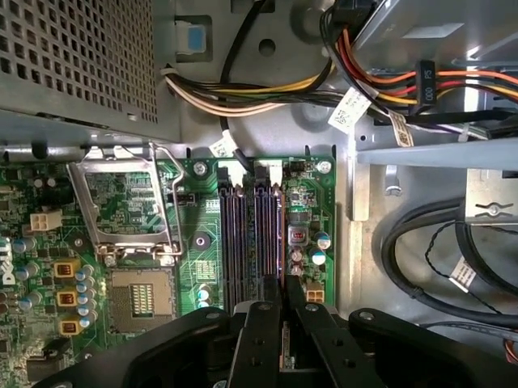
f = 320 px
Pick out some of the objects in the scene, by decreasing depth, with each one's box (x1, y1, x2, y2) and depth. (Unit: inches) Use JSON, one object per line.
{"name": "black cable", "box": [380, 199, 518, 329], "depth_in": 7.6}
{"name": "silver capacitor", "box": [79, 310, 98, 328], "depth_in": 7.5}
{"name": "silver capacitor", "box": [74, 264, 94, 281], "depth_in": 7.5}
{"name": "silver capacitor", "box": [77, 299, 97, 317], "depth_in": 7.5}
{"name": "green motherboard", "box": [0, 157, 335, 388], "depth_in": 7.4}
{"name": "silver capacitor", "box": [18, 292, 43, 312], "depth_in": 7.4}
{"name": "silver capacitor", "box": [15, 262, 40, 281], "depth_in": 7.4}
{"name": "silver capacitor", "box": [78, 289, 96, 305], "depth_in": 7.4}
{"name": "metal CPU socket bracket", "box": [67, 143, 185, 266], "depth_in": 7.4}
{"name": "silver capacitor", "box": [76, 277, 95, 293], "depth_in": 7.4}
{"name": "black cable", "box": [418, 321, 518, 342], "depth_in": 7.3}
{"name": "silver capacitor", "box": [11, 237, 36, 254], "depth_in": 7.2}
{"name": "black cable", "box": [220, 0, 266, 174], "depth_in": 7.2}
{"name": "black cable", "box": [455, 206, 518, 297], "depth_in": 6.8}
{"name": "black cable", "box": [368, 108, 515, 125], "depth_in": 6.7}
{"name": "perforated metal drive cage", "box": [0, 0, 176, 140], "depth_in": 3.8}

